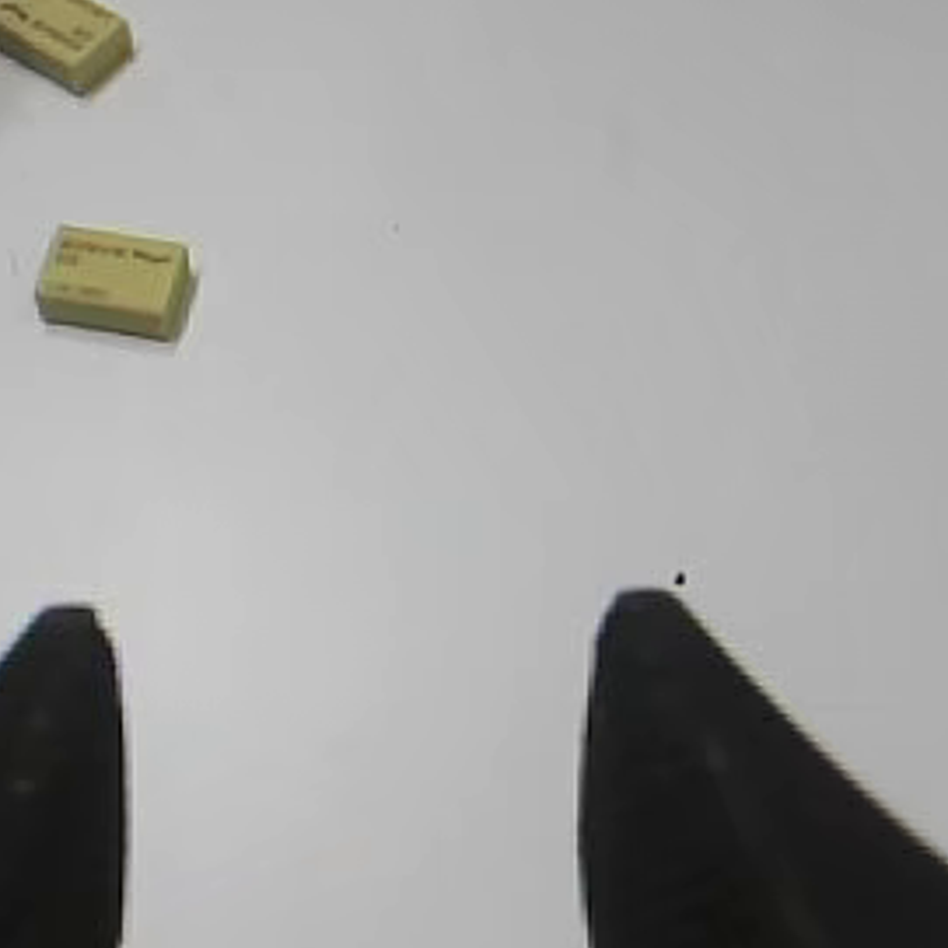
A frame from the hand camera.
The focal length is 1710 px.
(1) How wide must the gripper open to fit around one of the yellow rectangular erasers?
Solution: roughly 23 millimetres
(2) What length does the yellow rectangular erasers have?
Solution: I'd say 34 millimetres.
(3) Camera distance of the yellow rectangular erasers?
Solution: Maybe 376 millimetres.
